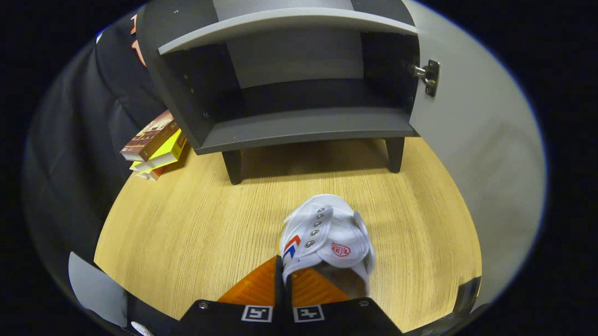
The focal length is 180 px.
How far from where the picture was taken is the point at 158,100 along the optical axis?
1.696ft

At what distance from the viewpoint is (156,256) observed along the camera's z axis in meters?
0.220

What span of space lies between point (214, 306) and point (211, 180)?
1.059 ft

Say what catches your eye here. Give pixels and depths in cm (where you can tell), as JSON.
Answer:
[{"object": "metal hinge", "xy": [429, 75]}, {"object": "wooden floor", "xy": [192, 228], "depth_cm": 26.3}, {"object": "shelf", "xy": [284, 21]}, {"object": "cabinet door", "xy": [473, 118]}, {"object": "white canvas shoe", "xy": [329, 236]}, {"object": "grey shoe cabinet", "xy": [306, 127], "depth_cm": 23.9}]

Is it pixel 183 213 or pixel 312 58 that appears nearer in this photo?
pixel 183 213

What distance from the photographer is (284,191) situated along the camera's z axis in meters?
0.300

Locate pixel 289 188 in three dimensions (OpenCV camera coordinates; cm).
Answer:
(-1.6, 4.0, 30.4)

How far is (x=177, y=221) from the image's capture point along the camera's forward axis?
0.277m

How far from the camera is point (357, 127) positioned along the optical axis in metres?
0.231

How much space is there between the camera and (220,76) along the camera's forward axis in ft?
0.997

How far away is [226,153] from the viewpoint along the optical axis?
281 mm

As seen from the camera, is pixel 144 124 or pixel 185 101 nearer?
pixel 185 101

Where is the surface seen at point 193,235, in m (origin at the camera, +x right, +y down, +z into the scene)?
(-0.183, 0.131, 0.254)

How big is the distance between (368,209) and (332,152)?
0.151 m

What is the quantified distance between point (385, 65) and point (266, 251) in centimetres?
43.5

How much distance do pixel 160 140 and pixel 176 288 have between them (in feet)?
1.281

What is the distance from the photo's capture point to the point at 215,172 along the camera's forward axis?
35.7 centimetres

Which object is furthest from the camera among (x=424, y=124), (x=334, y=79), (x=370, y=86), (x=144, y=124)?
(x=144, y=124)
